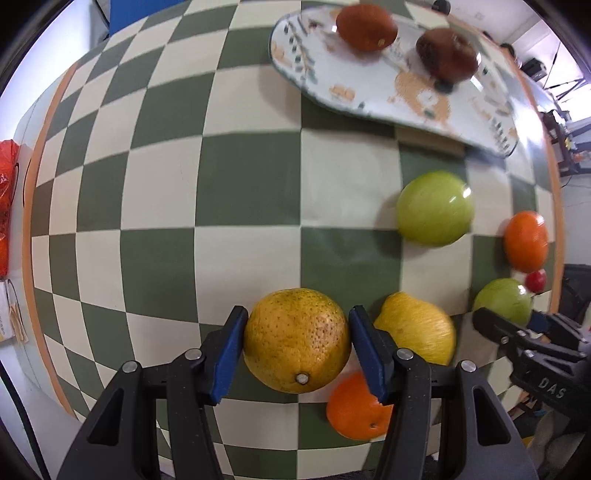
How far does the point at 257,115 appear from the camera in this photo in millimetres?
148

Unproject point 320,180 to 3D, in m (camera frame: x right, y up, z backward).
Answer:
(0.016, 0.049, -0.151)

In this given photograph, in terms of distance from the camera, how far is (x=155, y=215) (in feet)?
0.486

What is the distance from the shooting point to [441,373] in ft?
0.209

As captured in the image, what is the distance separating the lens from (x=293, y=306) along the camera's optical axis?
0.096 metres

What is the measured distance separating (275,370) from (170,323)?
0.112 meters

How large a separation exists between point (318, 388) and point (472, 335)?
180 millimetres

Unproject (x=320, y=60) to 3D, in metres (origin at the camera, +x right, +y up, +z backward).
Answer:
(0.019, 0.159, -0.139)

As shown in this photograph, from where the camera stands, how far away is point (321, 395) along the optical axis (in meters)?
0.158

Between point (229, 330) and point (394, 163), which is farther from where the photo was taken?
point (394, 163)

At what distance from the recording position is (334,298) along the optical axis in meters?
0.155

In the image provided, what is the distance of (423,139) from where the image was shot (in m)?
0.152

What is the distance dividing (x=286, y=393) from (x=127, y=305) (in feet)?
0.500

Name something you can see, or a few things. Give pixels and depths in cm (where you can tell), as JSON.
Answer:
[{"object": "dark orange fruit", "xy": [365, 27]}, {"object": "yellow-orange citrus", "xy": [297, 339], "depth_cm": 8.7}, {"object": "table", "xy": [251, 184], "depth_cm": 15.0}, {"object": "small orange", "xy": [356, 410], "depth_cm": 11.8}, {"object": "brown-red fruit", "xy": [447, 55]}]

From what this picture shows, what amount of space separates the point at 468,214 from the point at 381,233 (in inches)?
2.56

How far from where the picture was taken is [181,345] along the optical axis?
0.152m

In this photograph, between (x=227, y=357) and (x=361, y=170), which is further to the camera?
(x=361, y=170)

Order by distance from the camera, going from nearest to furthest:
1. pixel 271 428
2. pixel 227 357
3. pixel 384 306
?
pixel 227 357 < pixel 384 306 < pixel 271 428
